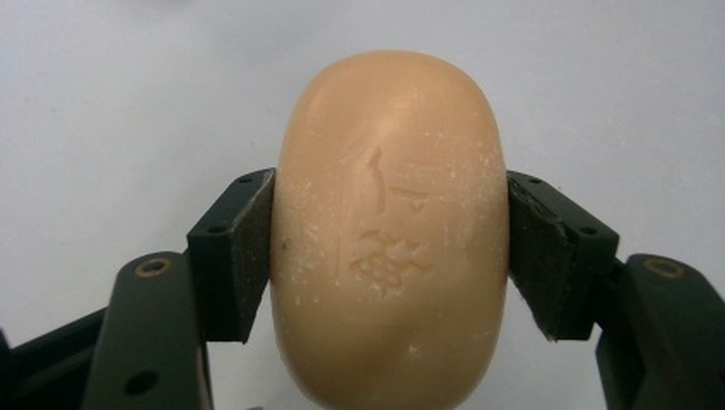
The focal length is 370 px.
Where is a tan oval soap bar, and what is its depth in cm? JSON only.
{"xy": [390, 209], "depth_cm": 7.5}
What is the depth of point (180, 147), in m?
0.179
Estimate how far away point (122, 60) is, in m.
0.191
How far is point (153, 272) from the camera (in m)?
0.071
